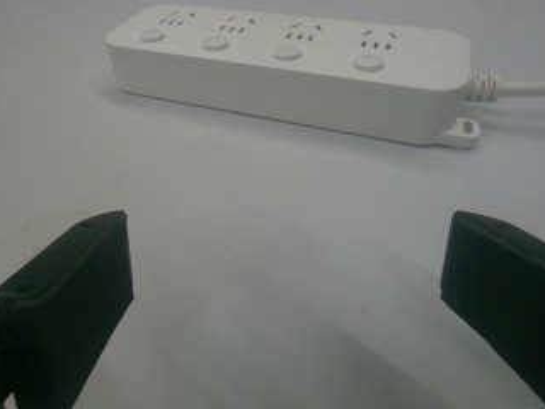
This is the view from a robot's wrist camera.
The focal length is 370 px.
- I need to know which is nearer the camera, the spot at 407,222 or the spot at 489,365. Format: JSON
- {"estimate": "spot at 489,365"}
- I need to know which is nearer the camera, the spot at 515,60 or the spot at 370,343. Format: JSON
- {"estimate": "spot at 370,343"}
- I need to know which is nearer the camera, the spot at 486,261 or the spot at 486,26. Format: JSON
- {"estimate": "spot at 486,261"}
